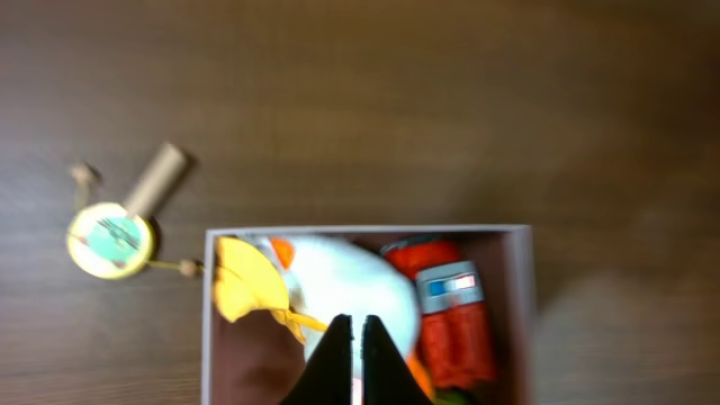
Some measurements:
- Check whether the distance from the camera to the spot at (513, 28) is below 28 in. Answer yes or no.
- yes
- What is the Euclidean distance between the tan stick at (158, 180) and the spot at (523, 39)?
- ~14.2 in
